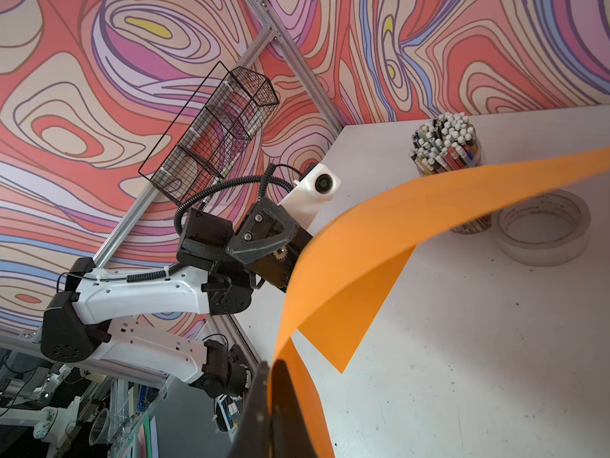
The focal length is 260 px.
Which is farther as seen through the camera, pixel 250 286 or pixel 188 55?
pixel 188 55

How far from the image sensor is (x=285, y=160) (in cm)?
88.7

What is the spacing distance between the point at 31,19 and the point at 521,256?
96.5cm

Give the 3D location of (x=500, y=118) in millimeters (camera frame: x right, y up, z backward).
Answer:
(398, 212, -572)

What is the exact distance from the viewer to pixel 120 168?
60.9cm

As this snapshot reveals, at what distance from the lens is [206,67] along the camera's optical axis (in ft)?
2.20

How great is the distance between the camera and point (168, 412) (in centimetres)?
70.6

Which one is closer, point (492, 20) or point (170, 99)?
point (492, 20)

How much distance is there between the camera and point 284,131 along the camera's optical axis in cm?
85.8

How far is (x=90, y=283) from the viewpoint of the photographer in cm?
32.3

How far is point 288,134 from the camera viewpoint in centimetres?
86.9

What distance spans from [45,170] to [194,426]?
0.68m

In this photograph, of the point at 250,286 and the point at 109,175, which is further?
the point at 109,175

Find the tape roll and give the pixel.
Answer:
(543,228)

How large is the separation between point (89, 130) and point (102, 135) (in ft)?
0.09

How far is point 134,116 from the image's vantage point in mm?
599

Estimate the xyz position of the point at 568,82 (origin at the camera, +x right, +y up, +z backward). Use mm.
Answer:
(450, 235, -493)

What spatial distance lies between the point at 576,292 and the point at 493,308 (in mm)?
89
